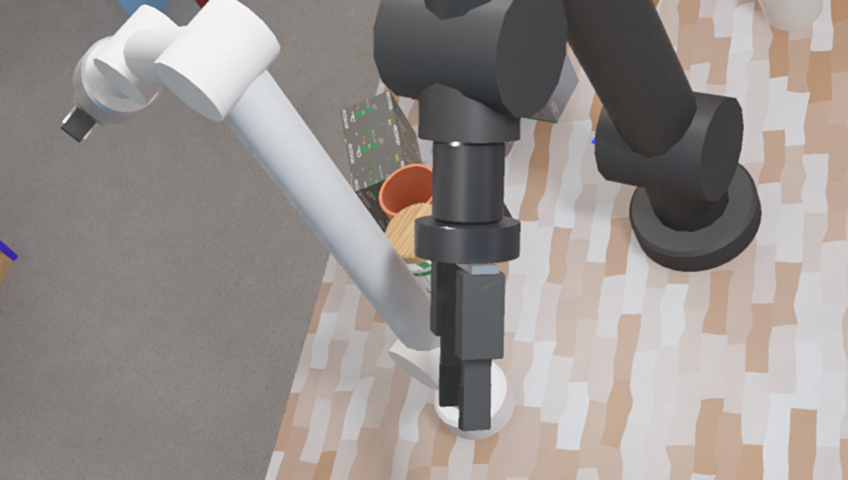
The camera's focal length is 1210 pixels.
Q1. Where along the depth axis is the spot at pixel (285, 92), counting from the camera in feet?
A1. 9.3

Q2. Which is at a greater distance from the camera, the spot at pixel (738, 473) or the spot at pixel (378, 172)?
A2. spot at pixel (378, 172)

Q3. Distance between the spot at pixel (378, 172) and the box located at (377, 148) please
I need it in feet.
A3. 0.1

